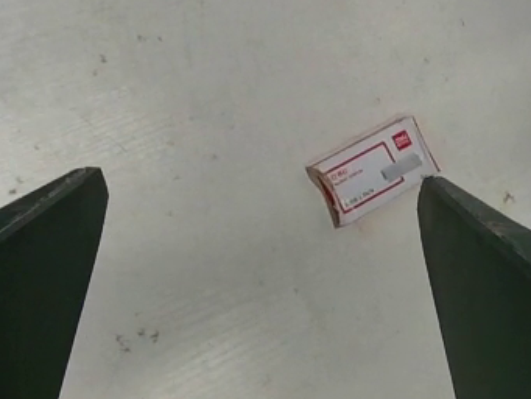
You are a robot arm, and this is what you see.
Operator: Estimate the physical length of the small red-and-white cardboard box from the picture. I need it in m. Tell me briefly.
Robot: At its longest, the small red-and-white cardboard box measures roughly 0.069 m.
Operator: Does the small red-and-white cardboard box fit in 0.08 m of space side to side? Write 1 for yes and 0 for no.
Robot: 1
